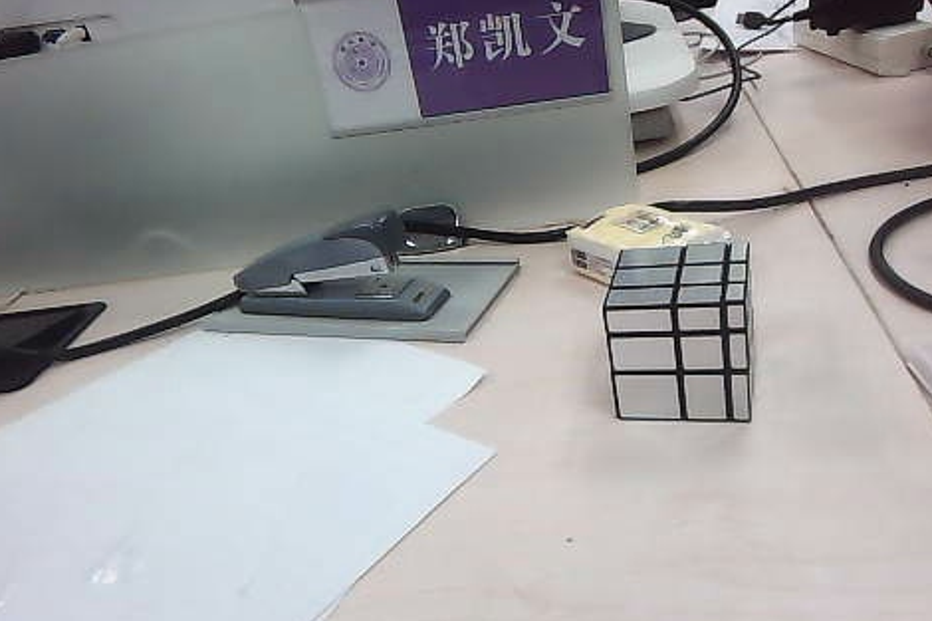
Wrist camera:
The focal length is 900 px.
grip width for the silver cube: 5.8 centimetres
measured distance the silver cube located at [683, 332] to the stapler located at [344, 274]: 22.5 centimetres
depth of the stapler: 52.2 centimetres
